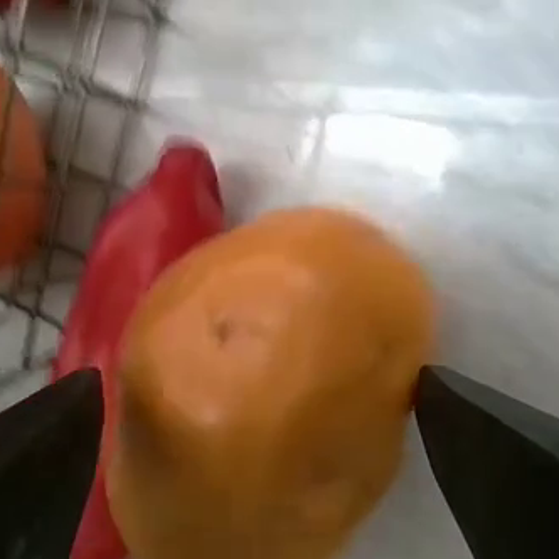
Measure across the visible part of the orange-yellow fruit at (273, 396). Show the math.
Physical span ≈ 5.7 cm
Opposite edges: (121, 369), (406, 420)
Span in pixels = sqrt((406 - 121)^2 + (420 - 369)^2) = 290 px
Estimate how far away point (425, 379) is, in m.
0.104
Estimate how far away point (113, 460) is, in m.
0.115
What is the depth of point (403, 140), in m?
0.142
